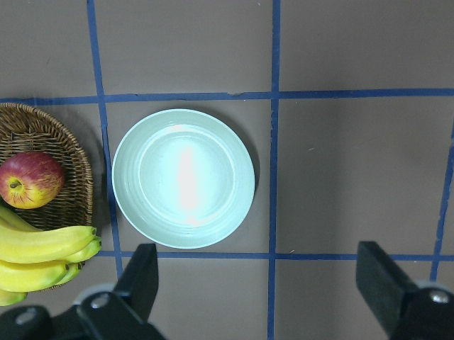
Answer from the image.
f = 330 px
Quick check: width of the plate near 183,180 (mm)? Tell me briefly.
roughly 195 mm
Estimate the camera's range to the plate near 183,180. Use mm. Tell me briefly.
Roughly 470 mm.
